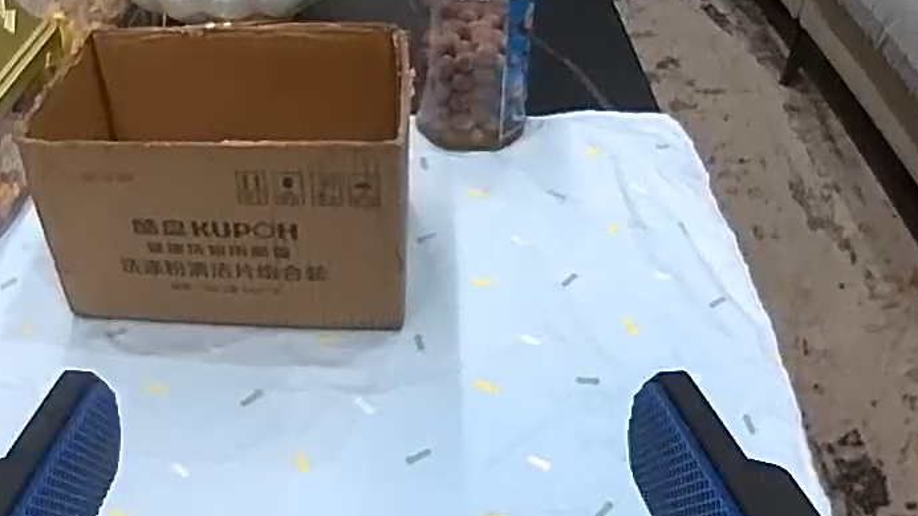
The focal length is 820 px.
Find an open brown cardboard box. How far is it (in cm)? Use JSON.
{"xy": [231, 158], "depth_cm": 45.5}
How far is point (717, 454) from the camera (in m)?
0.091
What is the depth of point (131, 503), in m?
0.429
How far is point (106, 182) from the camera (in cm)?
47.1
